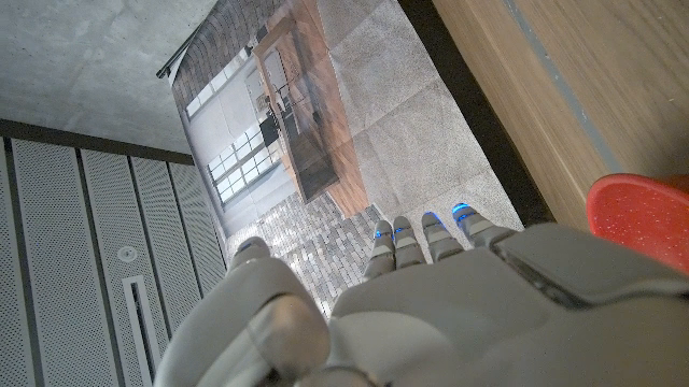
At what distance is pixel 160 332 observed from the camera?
1.108 meters

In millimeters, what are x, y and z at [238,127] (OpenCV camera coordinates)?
(-349, -234, 776)

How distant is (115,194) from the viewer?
3.991ft

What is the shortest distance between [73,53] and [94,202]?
598mm

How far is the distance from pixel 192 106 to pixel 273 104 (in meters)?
0.388

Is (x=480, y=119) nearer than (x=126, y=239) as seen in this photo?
Yes

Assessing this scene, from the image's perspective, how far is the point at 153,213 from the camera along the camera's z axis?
1.318 metres

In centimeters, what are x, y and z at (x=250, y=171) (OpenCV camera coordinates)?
(-29.9, -9.8, 74.9)

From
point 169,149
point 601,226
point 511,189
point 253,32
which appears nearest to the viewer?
point 601,226

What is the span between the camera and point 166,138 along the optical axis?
143.7 cm

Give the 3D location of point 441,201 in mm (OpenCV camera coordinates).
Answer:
(208, -8, 516)

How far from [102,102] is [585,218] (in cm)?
168.9

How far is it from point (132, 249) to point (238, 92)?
0.969 m

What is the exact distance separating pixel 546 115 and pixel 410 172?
0.256 meters

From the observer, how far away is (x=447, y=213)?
50.8cm

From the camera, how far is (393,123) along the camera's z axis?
0.565 metres

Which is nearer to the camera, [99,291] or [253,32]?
[253,32]

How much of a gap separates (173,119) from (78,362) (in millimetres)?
1083

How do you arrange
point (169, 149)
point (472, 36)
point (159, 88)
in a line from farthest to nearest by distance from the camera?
point (169, 149)
point (159, 88)
point (472, 36)

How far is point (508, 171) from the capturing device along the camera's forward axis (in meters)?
0.495

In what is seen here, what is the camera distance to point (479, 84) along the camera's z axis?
50.9cm

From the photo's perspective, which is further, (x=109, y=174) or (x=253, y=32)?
(x=109, y=174)

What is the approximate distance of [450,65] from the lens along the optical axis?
1.789 ft
